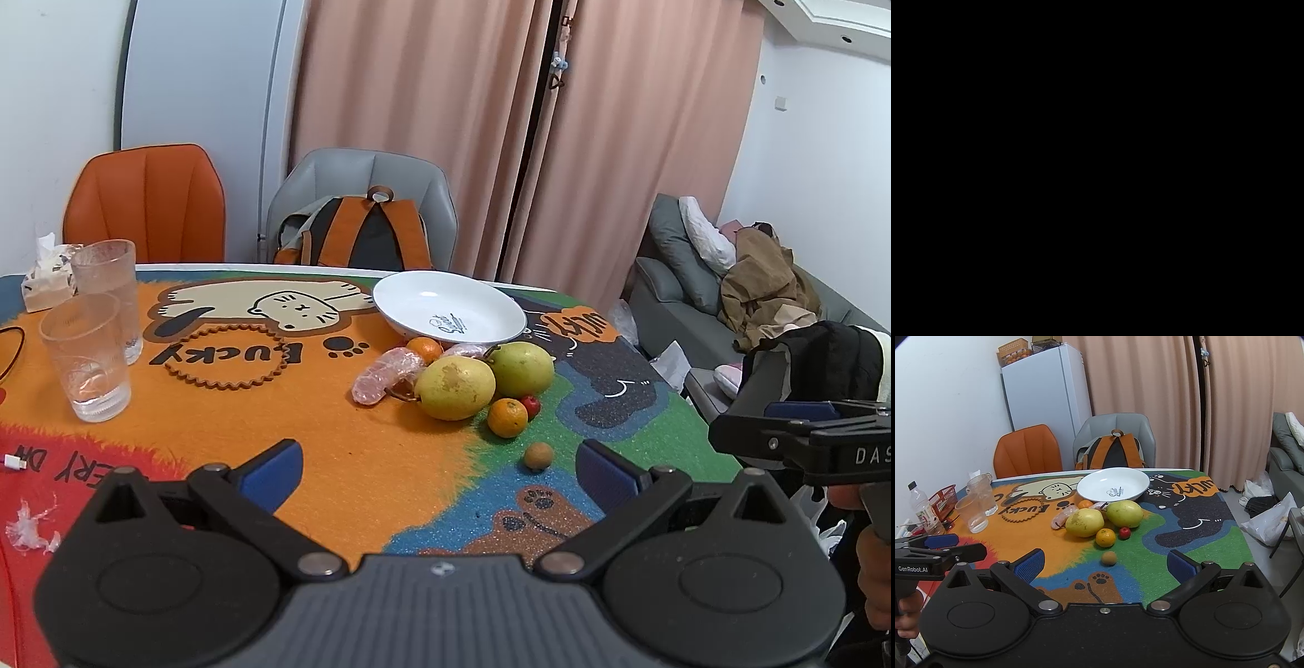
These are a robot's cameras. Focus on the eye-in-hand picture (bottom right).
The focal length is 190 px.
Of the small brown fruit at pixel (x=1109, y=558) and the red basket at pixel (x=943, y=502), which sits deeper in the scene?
The red basket
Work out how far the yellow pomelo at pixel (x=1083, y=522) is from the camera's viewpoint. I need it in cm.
38.1 centimeters
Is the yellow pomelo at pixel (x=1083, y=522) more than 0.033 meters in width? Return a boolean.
True
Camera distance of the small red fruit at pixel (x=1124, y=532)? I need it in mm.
386 millimeters
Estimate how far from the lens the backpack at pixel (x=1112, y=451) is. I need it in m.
0.930 meters
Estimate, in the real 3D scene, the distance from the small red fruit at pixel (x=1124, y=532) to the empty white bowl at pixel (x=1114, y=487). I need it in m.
0.216 meters
